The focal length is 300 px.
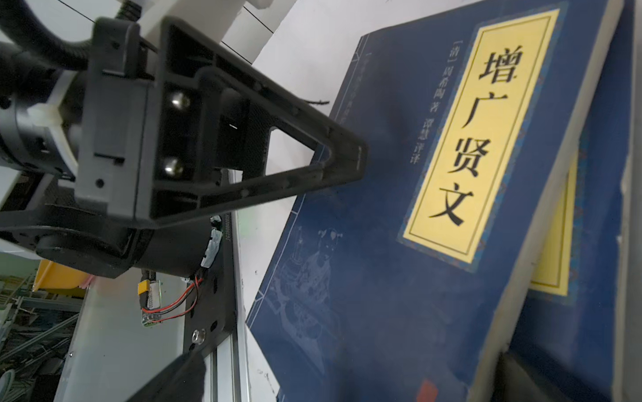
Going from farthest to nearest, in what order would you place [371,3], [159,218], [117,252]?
[371,3], [117,252], [159,218]

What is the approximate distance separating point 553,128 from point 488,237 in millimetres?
39

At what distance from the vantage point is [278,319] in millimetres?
159

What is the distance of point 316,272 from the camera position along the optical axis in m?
0.150

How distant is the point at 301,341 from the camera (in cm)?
14.0

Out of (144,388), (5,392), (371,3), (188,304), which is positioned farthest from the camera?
(5,392)

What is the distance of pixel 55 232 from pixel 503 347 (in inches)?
10.49

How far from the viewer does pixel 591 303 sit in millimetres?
77

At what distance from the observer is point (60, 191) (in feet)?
0.753

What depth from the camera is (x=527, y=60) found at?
101 mm

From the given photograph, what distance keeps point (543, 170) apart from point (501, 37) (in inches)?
2.26

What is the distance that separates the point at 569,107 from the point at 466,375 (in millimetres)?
83

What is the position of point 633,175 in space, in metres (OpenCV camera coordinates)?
(0.113, -0.008, 0.097)

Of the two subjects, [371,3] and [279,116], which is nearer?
[279,116]

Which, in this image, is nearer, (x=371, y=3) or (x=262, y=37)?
(x=371, y=3)

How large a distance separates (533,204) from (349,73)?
14.2 cm

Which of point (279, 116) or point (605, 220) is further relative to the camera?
point (279, 116)

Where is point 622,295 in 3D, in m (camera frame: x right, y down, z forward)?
(0.084, 0.024, 0.075)

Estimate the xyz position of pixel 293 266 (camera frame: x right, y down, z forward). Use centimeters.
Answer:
(-1.4, 3.4, 16.6)

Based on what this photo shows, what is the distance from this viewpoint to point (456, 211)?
0.104 m

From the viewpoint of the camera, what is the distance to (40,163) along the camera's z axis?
153 millimetres

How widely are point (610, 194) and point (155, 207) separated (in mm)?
142

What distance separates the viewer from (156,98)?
99 millimetres
